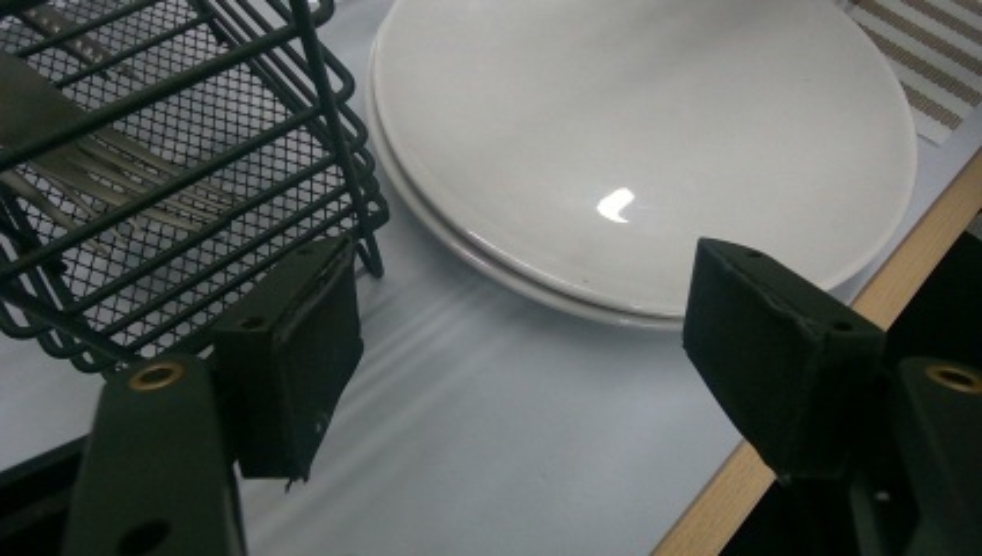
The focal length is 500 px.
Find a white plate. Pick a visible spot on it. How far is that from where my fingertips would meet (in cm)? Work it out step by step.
Where the fingertips would meet: at (535, 286), depth ~ 11.2 cm
White plate: at (612, 130), depth ~ 20.2 cm
Forward = object depth - fingertip depth = 20.2 - 11.2 = 9.0 cm
Right of the fingertips ~ 3.9 cm
Down from the fingertips ~ -6.1 cm
Total distance = sqrt(forward**2 + right**2 + down**2) = sqrt(9.0**2 + 3.9**2 + (-6.1)**2) = 11.6 cm
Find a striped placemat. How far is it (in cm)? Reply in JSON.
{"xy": [925, 31], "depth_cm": 25.1}
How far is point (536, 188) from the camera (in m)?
0.187
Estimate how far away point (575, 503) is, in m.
0.145
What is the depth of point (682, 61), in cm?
22.1
